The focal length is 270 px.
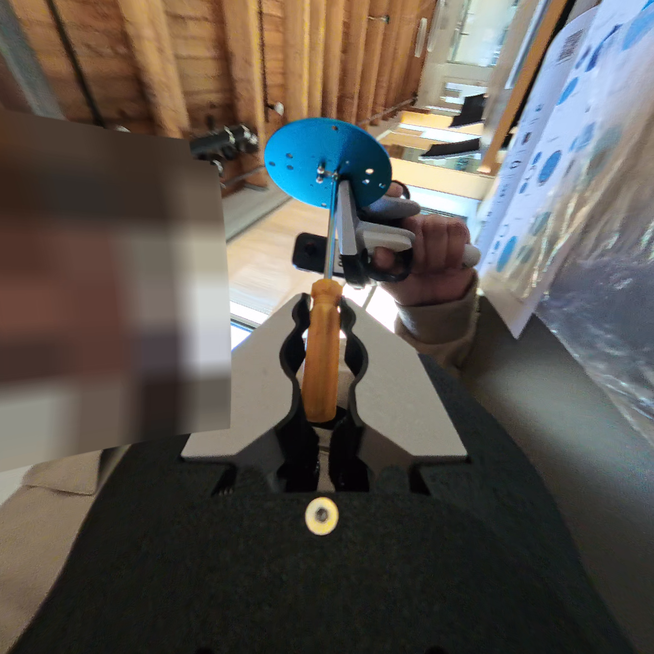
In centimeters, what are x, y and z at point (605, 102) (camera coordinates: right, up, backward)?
(19.8, 15.9, -19.5)

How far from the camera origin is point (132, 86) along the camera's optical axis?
2256 millimetres

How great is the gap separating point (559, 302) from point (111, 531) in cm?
21.9

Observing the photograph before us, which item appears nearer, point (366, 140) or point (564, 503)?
point (564, 503)

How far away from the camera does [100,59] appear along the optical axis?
2.015m

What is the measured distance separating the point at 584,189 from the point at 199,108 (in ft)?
12.328

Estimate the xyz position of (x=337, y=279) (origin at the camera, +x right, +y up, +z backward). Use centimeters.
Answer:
(9.8, 44.3, -257.7)

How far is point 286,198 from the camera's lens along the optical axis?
3752 mm

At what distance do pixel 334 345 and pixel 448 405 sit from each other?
0.220 ft

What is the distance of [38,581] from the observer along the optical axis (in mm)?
181

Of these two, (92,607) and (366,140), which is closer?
(92,607)

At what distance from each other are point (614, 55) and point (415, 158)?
5.581 m

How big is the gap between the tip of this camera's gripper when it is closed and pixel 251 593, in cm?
12.4

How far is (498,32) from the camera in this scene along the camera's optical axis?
474.3 centimetres

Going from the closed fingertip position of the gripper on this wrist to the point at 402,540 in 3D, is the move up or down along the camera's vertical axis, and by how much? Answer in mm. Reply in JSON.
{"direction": "down", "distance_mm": 51}

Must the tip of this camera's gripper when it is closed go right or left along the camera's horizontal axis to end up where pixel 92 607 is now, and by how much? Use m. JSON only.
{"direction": "left", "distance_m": 0.033}

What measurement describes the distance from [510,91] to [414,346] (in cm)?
90.5

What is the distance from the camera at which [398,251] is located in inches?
9.03

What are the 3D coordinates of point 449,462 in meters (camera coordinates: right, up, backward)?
(0.028, -0.031, -0.062)

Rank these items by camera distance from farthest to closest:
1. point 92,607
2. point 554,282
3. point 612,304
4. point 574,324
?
point 554,282 → point 574,324 → point 612,304 → point 92,607

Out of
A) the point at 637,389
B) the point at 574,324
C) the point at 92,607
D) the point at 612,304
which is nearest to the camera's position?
the point at 92,607

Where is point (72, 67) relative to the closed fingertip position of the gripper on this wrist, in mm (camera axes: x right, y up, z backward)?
(-1758, 1774, -1743)

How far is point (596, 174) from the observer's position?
0.173 meters

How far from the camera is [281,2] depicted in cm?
332.7

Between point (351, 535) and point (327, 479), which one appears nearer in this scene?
point (351, 535)

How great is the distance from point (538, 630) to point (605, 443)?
99 mm

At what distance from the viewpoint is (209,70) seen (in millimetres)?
2811
